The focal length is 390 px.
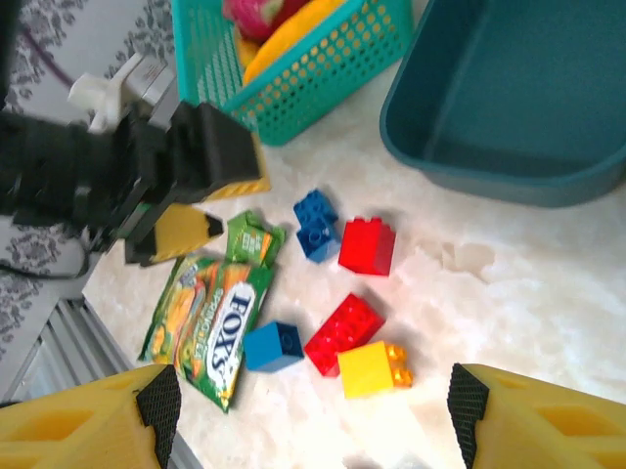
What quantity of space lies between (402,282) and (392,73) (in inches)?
8.60

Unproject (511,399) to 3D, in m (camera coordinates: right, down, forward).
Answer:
(0.037, 0.030, 0.071)

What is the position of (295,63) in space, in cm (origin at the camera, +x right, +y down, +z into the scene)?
(-1.6, -15.7, 34.4)

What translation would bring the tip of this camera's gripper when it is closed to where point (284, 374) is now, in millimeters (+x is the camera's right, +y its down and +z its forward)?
(-26, 86, 249)

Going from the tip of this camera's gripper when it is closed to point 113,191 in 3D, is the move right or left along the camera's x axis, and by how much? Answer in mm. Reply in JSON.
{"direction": "left", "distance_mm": 111}

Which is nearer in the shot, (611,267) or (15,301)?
(611,267)

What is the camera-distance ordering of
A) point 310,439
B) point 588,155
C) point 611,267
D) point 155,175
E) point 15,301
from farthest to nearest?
point 15,301 > point 310,439 > point 588,155 > point 611,267 > point 155,175

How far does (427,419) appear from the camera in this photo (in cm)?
26.4

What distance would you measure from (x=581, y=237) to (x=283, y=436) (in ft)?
0.89

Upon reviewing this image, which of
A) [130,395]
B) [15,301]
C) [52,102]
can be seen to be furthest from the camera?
[15,301]

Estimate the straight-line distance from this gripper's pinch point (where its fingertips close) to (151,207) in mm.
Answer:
158

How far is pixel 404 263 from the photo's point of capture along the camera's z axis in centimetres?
31.3

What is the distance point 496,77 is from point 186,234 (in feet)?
0.93

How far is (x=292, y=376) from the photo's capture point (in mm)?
336

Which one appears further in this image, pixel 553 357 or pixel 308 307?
pixel 308 307

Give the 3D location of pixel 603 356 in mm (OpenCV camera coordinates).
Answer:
(170, 69, 222)

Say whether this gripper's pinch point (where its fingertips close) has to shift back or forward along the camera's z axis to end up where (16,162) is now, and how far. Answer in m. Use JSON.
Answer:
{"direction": "forward", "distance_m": 0.093}

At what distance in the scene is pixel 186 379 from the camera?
1.259 feet

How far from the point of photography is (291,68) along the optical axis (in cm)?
34.8

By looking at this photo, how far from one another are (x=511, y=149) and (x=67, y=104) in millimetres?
589

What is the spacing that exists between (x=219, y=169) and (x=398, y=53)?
26.0 cm

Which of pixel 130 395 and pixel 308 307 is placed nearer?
pixel 130 395

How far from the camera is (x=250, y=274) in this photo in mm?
381

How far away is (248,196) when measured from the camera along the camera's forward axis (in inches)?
17.74

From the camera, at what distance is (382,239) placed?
30.5 cm

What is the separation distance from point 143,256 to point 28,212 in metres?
0.08

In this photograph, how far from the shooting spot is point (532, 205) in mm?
260
